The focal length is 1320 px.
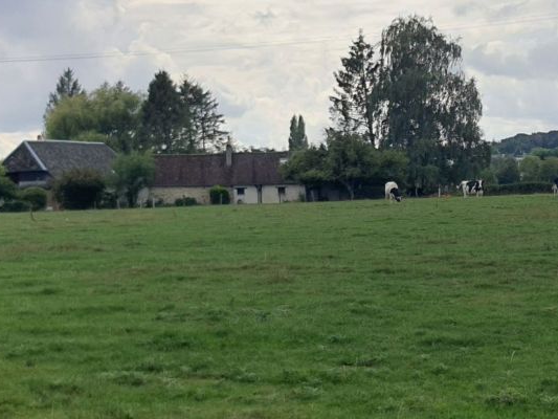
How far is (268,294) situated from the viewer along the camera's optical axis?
19566 millimetres

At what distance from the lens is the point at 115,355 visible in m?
14.2

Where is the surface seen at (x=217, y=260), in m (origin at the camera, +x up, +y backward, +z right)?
(-1.01, -26.47, -1.19)

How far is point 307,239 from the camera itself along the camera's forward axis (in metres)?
31.9

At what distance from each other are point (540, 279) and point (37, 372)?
1008 centimetres

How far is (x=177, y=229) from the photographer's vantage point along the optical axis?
38104mm

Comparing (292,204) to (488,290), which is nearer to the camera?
(488,290)

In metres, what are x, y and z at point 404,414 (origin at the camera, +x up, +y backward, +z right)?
(-1.67, -10.71, 1.03)

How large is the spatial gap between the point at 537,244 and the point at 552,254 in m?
2.38

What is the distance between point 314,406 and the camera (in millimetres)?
11121

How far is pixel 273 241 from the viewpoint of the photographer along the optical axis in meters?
31.5

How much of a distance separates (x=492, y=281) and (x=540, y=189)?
5743 centimetres

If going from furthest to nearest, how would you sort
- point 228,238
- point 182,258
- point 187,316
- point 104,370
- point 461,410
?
point 228,238
point 182,258
point 187,316
point 104,370
point 461,410

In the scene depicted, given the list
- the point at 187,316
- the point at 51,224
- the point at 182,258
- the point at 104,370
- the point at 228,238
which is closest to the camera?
the point at 104,370

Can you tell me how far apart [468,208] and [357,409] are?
33529 mm

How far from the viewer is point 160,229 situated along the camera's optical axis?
38.5 metres

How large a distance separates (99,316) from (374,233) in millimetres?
16593

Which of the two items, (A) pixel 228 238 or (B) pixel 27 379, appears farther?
(A) pixel 228 238

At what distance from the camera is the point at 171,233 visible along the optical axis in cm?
3654

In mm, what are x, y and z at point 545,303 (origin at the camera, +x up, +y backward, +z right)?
(-1283, -17696, 3643)

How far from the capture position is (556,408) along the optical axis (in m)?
10.8

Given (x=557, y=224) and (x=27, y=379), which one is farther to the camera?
(x=557, y=224)

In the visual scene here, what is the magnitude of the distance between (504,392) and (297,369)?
7.69 feet
